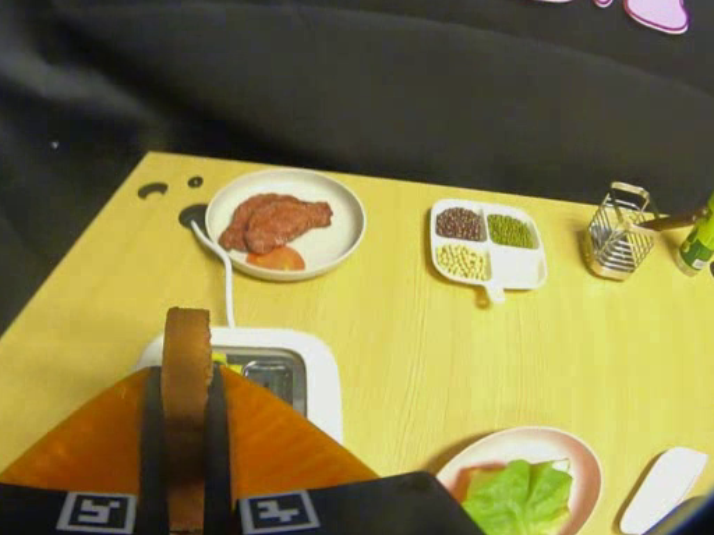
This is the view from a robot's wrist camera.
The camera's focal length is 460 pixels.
Of point <327, 368> and point <318, 124>, nearest the camera position is point <327, 368>.
From the lens, point <294, 473> is about 10 cm away.
Looking through the camera, point <469, 467> is about 38 cm away.
The camera sees point <474, 411> at a depth of 43 cm.
Relative to the camera, point <382, 379> sits at a depth of 44 cm.
Point <69, 197> sits 74 cm from the camera.
A straight line from point <474, 411> to point <382, 379> would be 10 cm long.
The distance separating point <294, 473> and point <327, 368> is roughly 17 cm.
